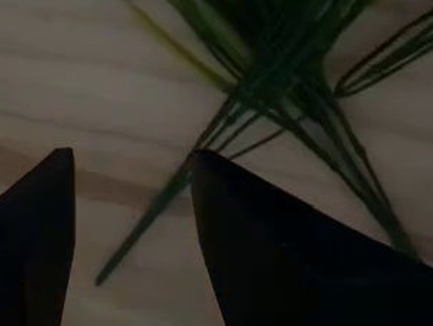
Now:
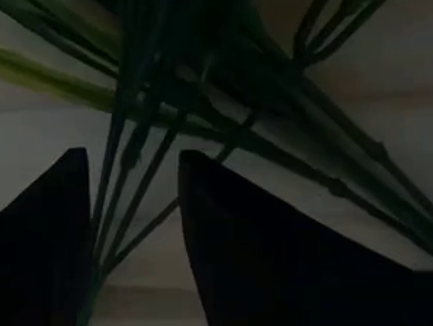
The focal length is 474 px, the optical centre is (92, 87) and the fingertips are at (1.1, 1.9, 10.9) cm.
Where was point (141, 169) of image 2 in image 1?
[235, 127]
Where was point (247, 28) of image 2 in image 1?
[317, 70]
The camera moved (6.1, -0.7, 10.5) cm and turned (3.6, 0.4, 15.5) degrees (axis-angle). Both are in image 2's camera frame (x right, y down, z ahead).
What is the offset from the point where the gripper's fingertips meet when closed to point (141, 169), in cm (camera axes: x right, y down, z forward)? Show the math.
Match in image 1: (235, 127)
Lens distortion: small
Without the rotation = (235, 127) rotated by (-3.6, -0.4, -15.5) degrees = (242, 117)
Parallax in x = 242 - 141 = 101 px
Pixels from centre = 242 - 92 = 150 px
Depth = (focal length * move right - pixels from centre * move ahead) / parallax = (474 * 6.1 - 150 * 10.5) / 101 = (2891.4 - 1575) / 101 = 1316.4 / 101 = 13.0 cm
Right of the camera = (x - centre x) * depth / focal length = (141 - 92) * 13.0 / 474 = 1.3 cm
Down from the camera = (y - centre y) * depth / focal length = (169 - 87) * 13.0 / 474 = 2.2 cm
From the fingertips = (right, down, depth) - fingertips = (1.3, 2.2, 13.0) - (1.1, 1.9, 10.9) = (0.2, 0.3, 2.1) cm
Would closing now pinch that exact spot? no
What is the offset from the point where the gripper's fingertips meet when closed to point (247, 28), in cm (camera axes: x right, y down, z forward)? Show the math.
Match in image 1: (317, 70)
Lens distortion: too large to triangulate
Depth by eye ~ 10.7 cm
Right of the camera = (x - centre x) * depth / focal length = (247 - 92) * 10.7 / 474 = 3.5 cm
Down from the camera = (y - centre y) * depth / focal length = (28 - 87) * 10.7 / 474 = -1.3 cm
From the fingertips = (right, down, depth) - fingertips = (3.5, -1.3, 10.7) - (1.1, 1.9, 10.9) = (2.4, -3.2, -0.2) cm
Would closing now pinch that exact spot? no
